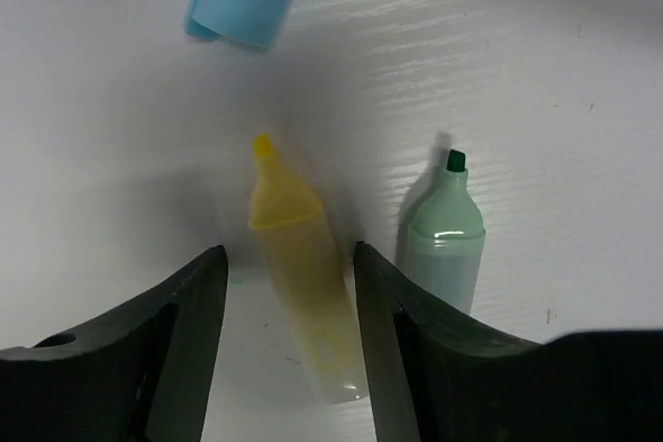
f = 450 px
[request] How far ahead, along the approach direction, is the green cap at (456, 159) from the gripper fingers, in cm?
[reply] 1.2 centimetres
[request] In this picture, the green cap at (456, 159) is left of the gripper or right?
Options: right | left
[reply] right
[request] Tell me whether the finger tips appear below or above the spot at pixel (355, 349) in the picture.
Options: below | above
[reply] above
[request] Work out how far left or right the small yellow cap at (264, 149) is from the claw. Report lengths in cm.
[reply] 0.7 centimetres to the left
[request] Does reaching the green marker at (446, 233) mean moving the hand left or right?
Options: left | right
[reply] right
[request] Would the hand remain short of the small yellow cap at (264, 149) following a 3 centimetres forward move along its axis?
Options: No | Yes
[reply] No
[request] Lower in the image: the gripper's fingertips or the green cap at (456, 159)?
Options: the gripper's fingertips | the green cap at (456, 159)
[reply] the gripper's fingertips
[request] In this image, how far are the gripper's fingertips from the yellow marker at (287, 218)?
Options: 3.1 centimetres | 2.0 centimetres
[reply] 2.0 centimetres
